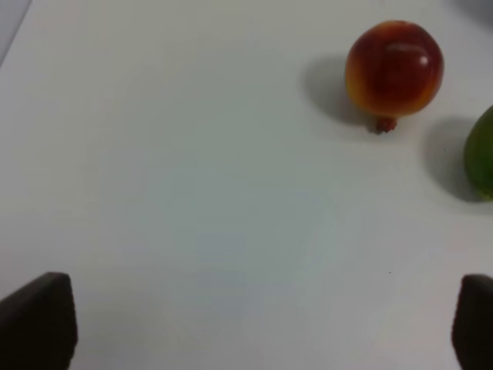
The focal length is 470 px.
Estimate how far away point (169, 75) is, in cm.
44.4
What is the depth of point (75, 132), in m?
0.409
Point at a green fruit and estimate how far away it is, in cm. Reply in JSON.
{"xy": [481, 152], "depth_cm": 35.8}
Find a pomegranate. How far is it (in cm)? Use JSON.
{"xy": [394, 68], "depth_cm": 37.1}
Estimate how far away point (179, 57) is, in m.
0.455
